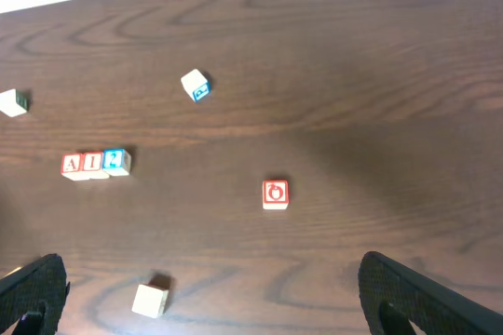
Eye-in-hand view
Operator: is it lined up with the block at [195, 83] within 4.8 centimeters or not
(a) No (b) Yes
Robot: b
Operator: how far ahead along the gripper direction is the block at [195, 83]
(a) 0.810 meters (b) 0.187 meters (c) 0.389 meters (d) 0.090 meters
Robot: c
